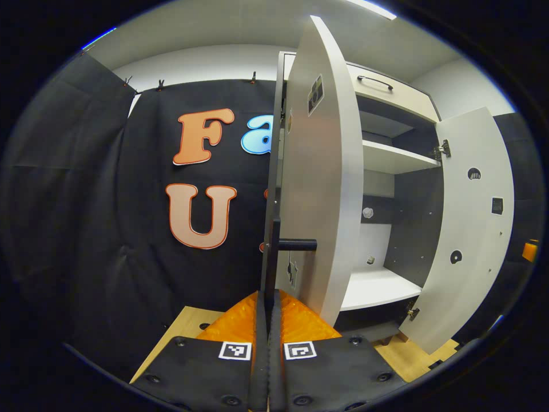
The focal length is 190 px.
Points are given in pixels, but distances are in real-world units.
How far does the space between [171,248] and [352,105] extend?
347mm

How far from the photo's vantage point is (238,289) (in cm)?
30.4

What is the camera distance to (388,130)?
211 mm

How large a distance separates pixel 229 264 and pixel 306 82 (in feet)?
1.043

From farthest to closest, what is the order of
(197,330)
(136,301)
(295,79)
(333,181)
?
(136,301), (197,330), (295,79), (333,181)

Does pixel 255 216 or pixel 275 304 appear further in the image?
pixel 255 216

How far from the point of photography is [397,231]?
0.771 feet

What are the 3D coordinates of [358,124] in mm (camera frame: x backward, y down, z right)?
(-90, -54, 50)

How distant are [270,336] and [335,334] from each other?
0.034 m

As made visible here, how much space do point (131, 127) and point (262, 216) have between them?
33.4 centimetres

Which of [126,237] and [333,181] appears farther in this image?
[126,237]

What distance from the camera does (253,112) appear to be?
293 mm

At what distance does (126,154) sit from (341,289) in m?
0.396

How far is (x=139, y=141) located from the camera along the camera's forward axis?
26.1 cm

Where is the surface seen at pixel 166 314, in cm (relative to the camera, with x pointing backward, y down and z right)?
(-29.0, 27.9, -24.2)

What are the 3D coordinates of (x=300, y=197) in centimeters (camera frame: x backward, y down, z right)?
(-14.6, -0.8, 2.1)

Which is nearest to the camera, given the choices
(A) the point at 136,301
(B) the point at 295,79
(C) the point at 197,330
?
(B) the point at 295,79

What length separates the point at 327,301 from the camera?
0.095 metres

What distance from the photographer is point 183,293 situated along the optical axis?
0.967 feet

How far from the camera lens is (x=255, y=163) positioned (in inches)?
11.63

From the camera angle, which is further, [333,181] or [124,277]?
[124,277]

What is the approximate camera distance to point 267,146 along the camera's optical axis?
0.292 metres

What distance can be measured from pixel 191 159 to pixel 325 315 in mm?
307
